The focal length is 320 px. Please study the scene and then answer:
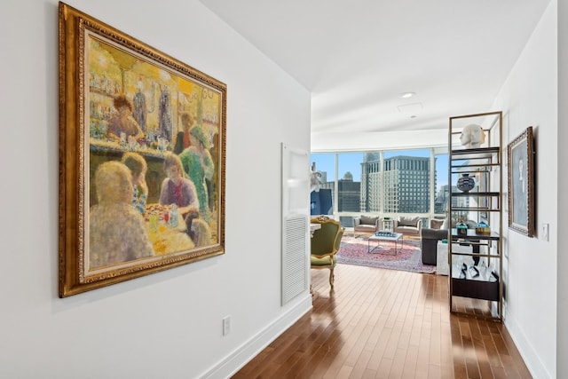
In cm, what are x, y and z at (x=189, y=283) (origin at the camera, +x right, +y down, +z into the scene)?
(-58, 58, 198)

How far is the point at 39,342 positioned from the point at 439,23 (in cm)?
287

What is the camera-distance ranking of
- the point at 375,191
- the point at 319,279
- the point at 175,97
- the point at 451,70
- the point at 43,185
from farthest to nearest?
1. the point at 375,191
2. the point at 319,279
3. the point at 451,70
4. the point at 175,97
5. the point at 43,185

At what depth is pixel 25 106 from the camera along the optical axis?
1.19 metres

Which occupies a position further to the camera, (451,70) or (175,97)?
(451,70)

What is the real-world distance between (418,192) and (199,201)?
27.8 feet

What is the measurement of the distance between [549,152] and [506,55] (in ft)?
4.00

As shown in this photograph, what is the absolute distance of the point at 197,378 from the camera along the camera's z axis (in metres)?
2.02

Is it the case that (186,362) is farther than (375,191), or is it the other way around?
(375,191)

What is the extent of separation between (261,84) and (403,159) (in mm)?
7618

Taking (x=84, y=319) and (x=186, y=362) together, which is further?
(x=186, y=362)

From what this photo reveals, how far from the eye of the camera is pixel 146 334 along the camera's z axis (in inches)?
66.4

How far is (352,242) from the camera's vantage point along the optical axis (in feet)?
26.8

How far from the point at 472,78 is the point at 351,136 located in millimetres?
5029

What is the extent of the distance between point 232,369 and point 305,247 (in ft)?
5.15

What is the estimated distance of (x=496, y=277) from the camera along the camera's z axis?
3.50 meters

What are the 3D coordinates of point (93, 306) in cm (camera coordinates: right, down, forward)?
(-84, 52, 143)

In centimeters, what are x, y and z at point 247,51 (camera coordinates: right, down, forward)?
(-29, -109, 254)

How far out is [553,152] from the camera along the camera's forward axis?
77.6 inches

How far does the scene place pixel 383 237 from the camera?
22.1 ft

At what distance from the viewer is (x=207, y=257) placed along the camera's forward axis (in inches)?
82.4

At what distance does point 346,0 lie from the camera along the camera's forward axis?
1995 mm

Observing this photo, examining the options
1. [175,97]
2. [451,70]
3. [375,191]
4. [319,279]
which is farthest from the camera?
[375,191]
